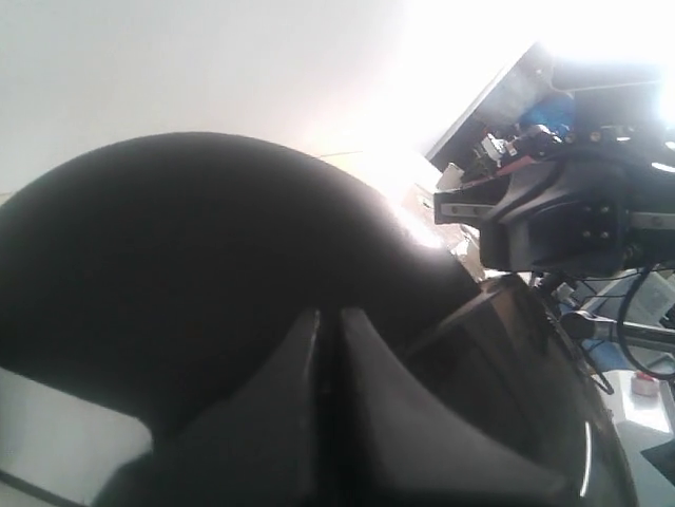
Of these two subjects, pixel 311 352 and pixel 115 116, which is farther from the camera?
pixel 115 116

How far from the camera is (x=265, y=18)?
675 mm

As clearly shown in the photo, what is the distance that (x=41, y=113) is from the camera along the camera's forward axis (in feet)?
1.790

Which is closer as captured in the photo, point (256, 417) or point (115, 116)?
point (256, 417)

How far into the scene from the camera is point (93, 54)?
0.533m

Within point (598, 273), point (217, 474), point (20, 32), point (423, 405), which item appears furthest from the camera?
point (20, 32)

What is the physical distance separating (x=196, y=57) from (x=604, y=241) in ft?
1.808

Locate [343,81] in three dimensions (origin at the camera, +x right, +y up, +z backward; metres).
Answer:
(0.014, 0.272, -0.958)

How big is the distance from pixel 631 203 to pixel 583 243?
0.104 feet

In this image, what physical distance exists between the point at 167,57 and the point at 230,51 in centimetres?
9.5

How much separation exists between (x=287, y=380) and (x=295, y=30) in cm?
72.9

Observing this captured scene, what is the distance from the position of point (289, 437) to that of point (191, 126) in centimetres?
72.4

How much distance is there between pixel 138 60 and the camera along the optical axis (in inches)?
22.95

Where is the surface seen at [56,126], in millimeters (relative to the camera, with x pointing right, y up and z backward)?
(-305, 113, -573)

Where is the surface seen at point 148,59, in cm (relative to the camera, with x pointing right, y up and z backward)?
(-21.1, 19.2, -59.0)

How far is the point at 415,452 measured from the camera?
0.062 metres

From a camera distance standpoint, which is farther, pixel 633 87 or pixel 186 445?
pixel 633 87

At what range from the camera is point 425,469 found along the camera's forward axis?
5.7cm

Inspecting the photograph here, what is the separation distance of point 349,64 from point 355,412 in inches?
35.65

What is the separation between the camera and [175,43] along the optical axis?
60.2 cm

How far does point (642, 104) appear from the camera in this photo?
262 millimetres

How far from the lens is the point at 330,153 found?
1.199 m

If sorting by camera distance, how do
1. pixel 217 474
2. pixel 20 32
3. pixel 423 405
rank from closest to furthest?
pixel 217 474 → pixel 423 405 → pixel 20 32
